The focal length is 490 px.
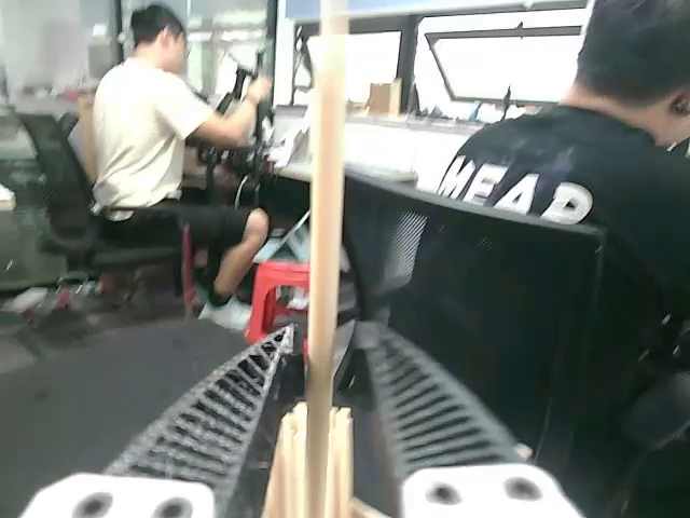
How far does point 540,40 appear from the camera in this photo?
1.948 m

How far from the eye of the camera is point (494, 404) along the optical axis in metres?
0.541

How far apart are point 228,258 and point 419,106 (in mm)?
1312

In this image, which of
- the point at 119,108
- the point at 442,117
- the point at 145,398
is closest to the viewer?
the point at 145,398

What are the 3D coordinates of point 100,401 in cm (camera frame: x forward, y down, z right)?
(45.8, 14.0, -22.2)

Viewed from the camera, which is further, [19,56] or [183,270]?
[19,56]

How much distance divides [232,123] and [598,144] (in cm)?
131.9

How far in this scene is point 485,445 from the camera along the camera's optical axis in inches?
3.30

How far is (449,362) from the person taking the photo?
0.575 meters

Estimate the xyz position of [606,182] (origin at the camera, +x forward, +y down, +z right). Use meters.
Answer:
(0.489, -0.068, 0.266)

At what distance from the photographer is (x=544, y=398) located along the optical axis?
1.639 feet

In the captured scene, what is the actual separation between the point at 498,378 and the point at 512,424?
0.051 metres

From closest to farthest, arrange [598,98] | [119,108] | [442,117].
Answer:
[598,98]
[119,108]
[442,117]

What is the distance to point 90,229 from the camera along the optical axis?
5.041 feet

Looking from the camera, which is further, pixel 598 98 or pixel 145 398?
pixel 598 98

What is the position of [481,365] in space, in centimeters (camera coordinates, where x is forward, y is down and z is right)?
(54.5, 12.6, 15.8)

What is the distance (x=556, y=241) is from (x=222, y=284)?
4.640 ft

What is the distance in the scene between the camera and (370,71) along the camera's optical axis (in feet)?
8.578

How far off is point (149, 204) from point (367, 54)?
154.3 cm

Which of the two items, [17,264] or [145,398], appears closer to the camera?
[145,398]

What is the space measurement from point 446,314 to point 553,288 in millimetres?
130

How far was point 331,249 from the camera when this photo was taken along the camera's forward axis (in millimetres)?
111

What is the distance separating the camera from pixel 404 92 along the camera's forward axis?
8.096 ft
